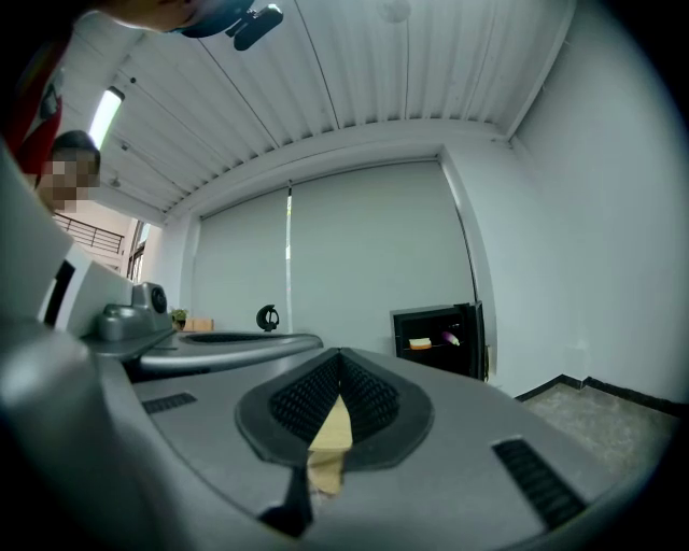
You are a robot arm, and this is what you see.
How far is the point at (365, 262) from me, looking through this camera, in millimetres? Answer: 1481 mm
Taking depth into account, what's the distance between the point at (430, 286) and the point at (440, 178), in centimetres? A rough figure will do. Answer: 120 cm
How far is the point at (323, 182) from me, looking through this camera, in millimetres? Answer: 1752 mm
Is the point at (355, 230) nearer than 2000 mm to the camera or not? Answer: yes
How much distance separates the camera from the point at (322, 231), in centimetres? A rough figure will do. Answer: 163 cm
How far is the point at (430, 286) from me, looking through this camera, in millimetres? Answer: 1329 mm
